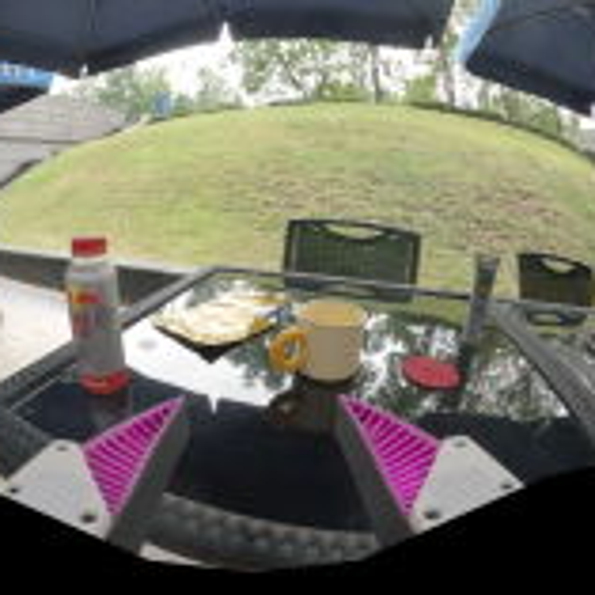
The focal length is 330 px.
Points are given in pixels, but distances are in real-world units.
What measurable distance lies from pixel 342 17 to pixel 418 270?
1.512 m

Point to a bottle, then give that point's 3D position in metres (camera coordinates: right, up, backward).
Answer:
(92, 293), at (-0.200, 0.001, -0.282)

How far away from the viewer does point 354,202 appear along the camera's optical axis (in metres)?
3.476

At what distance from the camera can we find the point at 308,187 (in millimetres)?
3669

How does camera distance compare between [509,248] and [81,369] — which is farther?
[509,248]

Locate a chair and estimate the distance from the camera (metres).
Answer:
(354, 252), 1.122 metres

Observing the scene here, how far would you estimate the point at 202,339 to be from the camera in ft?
1.540

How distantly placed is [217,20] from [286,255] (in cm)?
164.3

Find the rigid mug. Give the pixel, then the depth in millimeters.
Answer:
(327, 339), 388 millimeters

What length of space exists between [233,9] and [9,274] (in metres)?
3.441

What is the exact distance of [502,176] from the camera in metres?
3.687

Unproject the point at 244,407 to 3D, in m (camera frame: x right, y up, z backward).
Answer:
(-0.055, -0.121, -0.346)

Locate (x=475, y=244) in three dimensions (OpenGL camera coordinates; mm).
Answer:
(1865, 504, -3042)

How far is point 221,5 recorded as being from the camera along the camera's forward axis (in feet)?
4.426

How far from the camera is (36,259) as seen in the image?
7.976ft

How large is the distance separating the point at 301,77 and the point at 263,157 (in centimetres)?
160.4

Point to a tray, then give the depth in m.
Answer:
[221, 320], 0.551 m

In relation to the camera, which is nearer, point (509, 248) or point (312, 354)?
point (312, 354)

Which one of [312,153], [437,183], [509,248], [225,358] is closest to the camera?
[225,358]

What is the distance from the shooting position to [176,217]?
3497 mm

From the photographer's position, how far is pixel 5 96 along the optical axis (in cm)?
169.8
